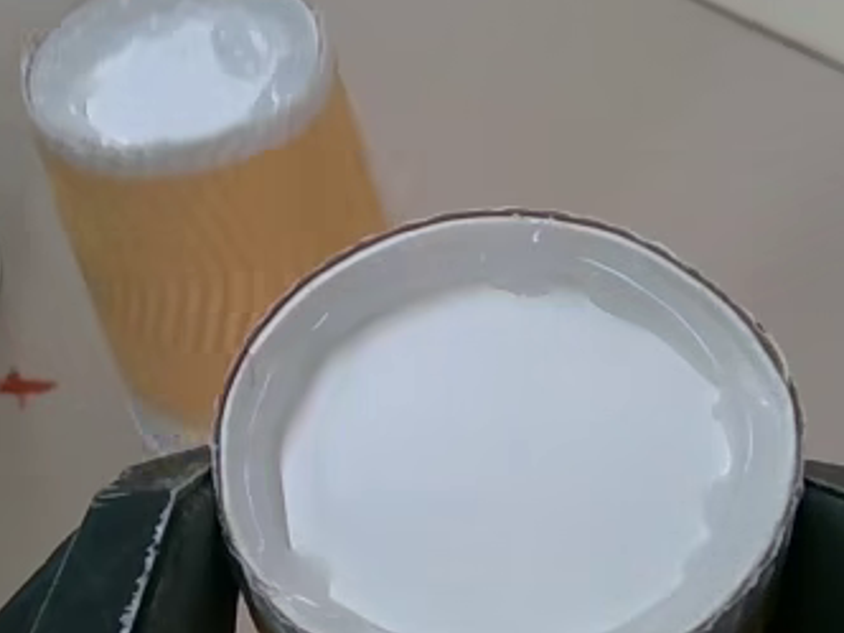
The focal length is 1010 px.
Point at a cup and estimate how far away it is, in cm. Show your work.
Position in the image: (509, 441)
Edge pixels: (220, 497), (761, 621)
Apparent size = sqrt((761 - 220)^2 + (621 - 497)^2) = 555 px
Actual size: about 4.7 cm
Distance = focal length * actual size / apparent size = 1010 * 4.7 / 555 = 8.6 cm
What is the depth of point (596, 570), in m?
0.08
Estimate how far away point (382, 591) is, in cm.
8.3
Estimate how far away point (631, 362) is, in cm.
9.6
